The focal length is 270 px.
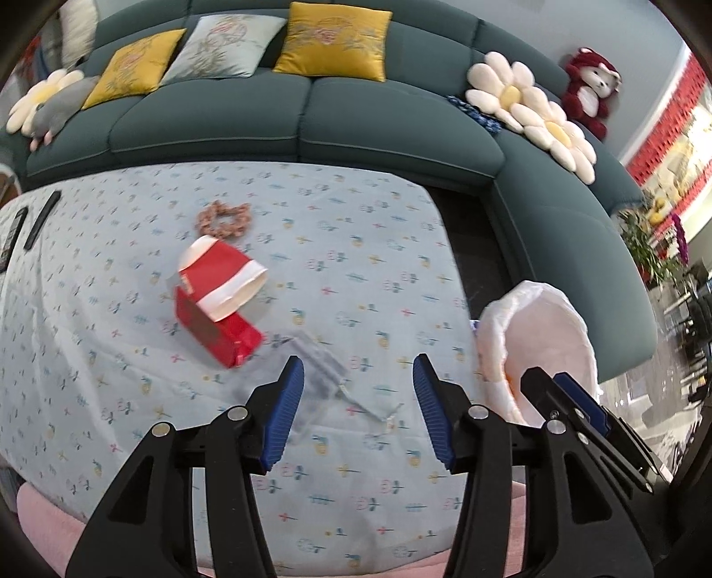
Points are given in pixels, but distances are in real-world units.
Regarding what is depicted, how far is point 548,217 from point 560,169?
1.548 feet

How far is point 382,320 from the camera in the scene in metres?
0.323

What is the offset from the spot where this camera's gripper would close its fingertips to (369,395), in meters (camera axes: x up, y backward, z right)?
(-0.078, -0.144, 0.013)

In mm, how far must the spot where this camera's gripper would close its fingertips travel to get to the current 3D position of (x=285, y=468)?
179

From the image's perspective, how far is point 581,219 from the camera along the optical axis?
26.53 inches

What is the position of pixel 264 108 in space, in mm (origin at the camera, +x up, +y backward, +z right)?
(547, -666, -282)

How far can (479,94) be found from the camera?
3.177ft

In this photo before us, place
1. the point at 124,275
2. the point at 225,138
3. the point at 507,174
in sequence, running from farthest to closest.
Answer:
the point at 507,174
the point at 225,138
the point at 124,275

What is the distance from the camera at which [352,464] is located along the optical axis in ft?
0.766

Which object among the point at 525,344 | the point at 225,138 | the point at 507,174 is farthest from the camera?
the point at 507,174

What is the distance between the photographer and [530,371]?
138 mm

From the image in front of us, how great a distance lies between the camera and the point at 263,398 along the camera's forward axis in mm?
89

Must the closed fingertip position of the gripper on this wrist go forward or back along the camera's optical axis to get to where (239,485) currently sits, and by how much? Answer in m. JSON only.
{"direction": "back", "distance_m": 0.080}

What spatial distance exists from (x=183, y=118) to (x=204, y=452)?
94.1cm

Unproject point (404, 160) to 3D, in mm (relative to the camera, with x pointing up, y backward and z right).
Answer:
(409, -799, 151)

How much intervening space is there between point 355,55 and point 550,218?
914 millimetres

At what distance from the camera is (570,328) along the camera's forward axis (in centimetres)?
37.8

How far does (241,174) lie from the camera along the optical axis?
405mm

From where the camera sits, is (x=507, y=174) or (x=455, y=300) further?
(x=507, y=174)

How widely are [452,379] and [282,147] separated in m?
0.776

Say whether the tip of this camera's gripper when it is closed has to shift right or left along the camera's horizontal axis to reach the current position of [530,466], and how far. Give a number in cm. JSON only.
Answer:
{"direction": "right", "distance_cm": 5.8}

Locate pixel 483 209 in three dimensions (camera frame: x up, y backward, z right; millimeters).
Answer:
(381, -1179, 602)

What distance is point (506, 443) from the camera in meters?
0.062

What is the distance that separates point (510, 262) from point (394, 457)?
2.573ft

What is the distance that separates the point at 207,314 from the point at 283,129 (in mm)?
684

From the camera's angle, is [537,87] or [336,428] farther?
[537,87]

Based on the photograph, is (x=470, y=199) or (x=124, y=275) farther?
(x=470, y=199)
